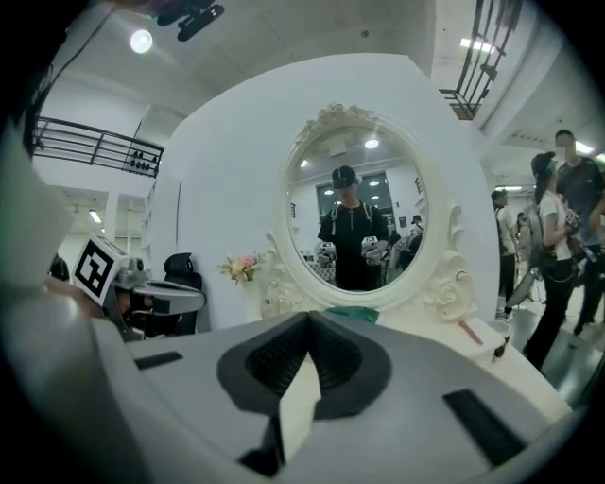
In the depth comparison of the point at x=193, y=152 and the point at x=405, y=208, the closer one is the point at x=405, y=208.
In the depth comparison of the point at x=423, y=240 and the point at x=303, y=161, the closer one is the point at x=423, y=240.
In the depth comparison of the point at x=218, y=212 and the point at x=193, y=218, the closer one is the point at x=218, y=212.
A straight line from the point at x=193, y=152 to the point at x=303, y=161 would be 143.6 centimetres long.
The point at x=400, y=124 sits 33.0 centimetres from the camera.
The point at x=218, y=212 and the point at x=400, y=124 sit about 92.7 centimetres from each other.
